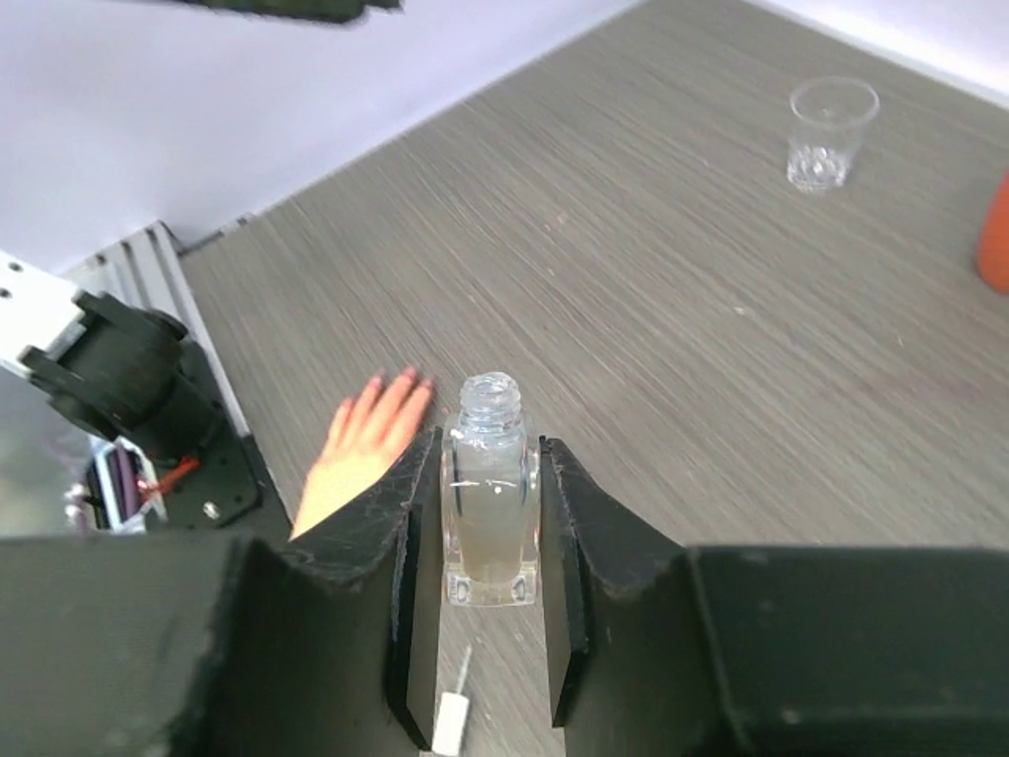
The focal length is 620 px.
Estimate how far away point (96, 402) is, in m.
0.39
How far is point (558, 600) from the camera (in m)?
0.08
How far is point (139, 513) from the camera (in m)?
0.48
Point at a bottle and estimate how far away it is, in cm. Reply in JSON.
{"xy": [489, 448], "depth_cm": 12.6}
